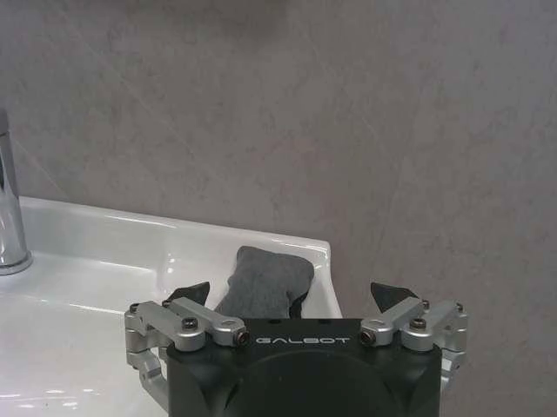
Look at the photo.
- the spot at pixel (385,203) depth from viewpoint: 475 millimetres
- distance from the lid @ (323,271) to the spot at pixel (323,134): Not in frame
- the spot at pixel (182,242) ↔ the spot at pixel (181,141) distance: 134 millimetres
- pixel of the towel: (265,281)
